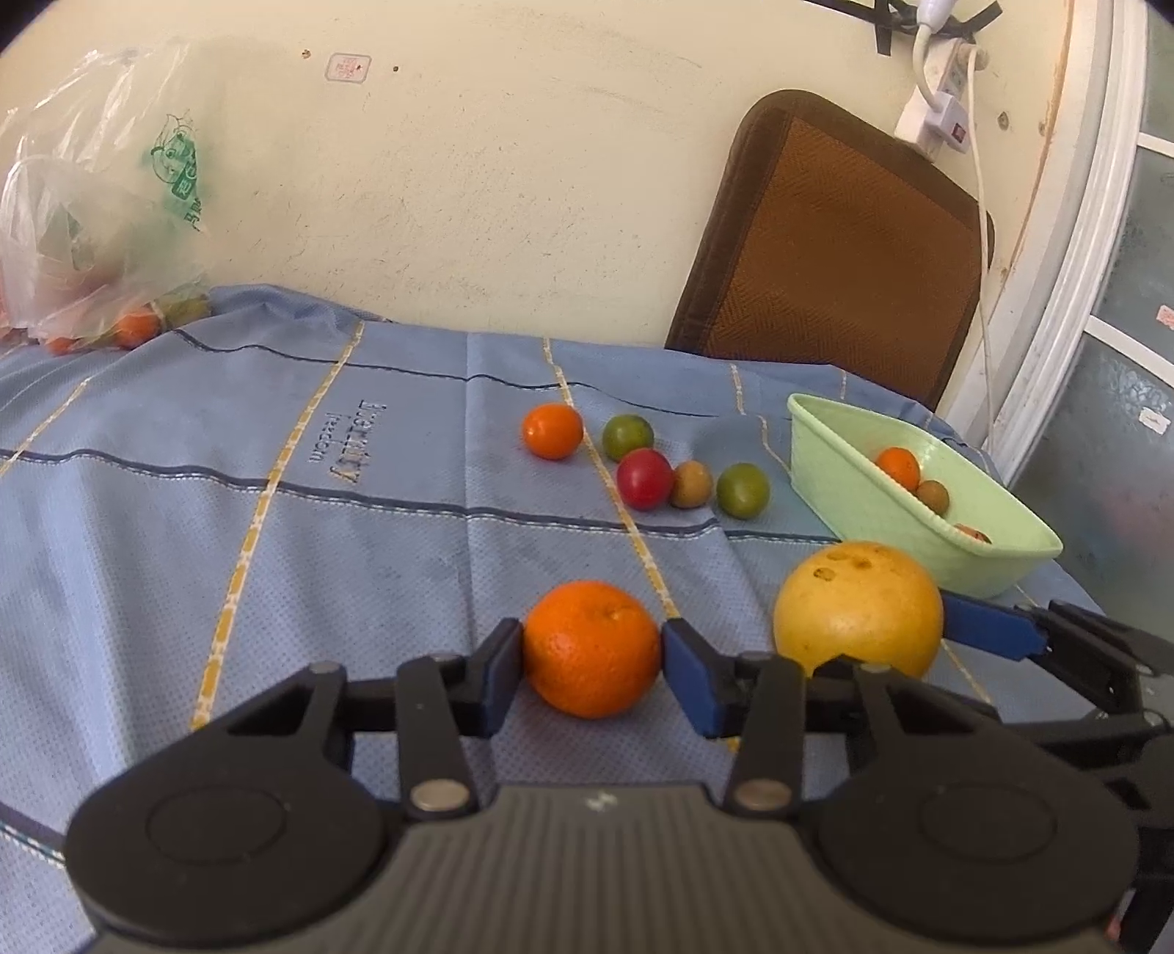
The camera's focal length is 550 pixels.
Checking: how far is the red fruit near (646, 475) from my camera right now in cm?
25.1 cm

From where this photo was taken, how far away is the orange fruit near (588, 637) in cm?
13.4 cm

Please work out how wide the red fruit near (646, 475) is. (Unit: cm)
2.7 cm

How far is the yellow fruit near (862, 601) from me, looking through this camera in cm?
15.8 cm

